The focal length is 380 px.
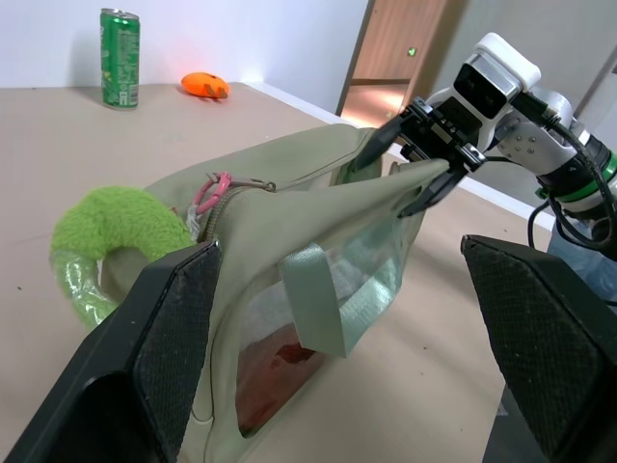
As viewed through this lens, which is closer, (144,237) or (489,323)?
(489,323)

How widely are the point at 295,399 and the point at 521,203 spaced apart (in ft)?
2.180

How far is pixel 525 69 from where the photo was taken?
270 millimetres

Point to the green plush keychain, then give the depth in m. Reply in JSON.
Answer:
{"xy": [110, 225], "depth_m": 0.138}

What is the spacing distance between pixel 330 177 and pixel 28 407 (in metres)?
0.230

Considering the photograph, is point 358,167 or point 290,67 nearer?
point 358,167

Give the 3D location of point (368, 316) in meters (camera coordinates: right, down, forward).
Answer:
(0.039, 0.056, 0.251)

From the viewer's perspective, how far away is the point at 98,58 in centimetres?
64.2

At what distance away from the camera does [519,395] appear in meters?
0.076

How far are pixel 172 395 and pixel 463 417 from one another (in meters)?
0.279

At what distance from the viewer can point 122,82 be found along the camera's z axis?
584mm

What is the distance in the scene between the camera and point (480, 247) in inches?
3.72

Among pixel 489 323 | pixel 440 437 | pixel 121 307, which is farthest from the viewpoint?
pixel 440 437

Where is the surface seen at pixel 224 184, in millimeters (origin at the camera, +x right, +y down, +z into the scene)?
(-36, -20, 162)

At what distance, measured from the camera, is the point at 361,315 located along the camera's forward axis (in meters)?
0.243

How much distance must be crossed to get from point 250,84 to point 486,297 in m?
0.949

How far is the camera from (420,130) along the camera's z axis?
31.5 cm

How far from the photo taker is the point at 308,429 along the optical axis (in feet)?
0.790
